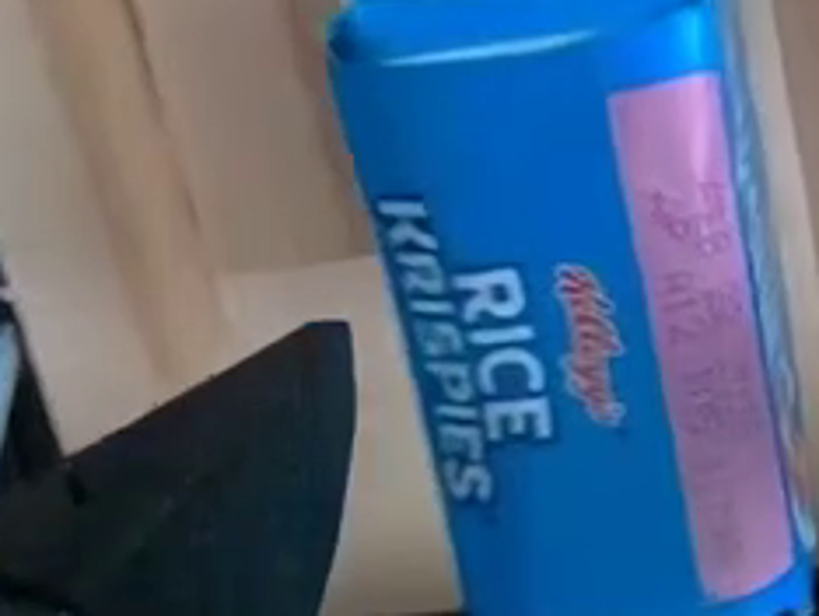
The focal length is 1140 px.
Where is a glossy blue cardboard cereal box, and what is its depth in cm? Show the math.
Location: (579, 295)
Edges: (404, 332), (770, 266)
Size in pixels = sqrt((770 - 404)^2 + (332 - 266)^2) = 372 px
Real size ≈ 3.8 cm
Distance from the camera = focal length * real size / size in pixels = 1140 * 3.8 / 372 = 11.6 cm
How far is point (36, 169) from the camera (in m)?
0.260
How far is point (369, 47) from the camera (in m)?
0.115
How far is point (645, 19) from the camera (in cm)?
11.0
